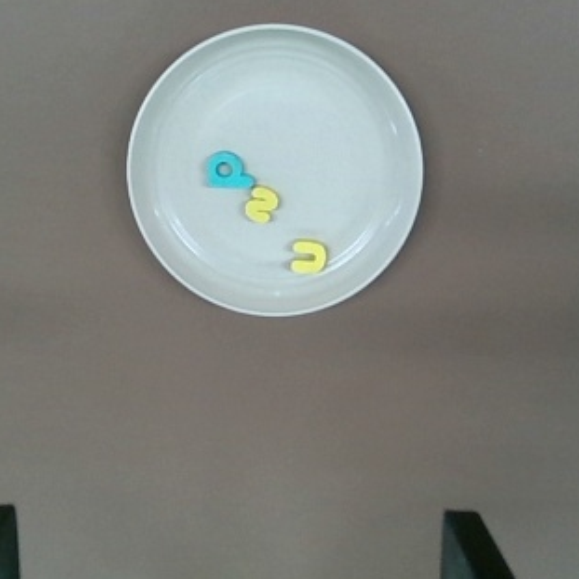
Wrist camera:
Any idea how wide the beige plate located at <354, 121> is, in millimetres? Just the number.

199

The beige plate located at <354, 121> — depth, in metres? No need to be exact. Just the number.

0.49

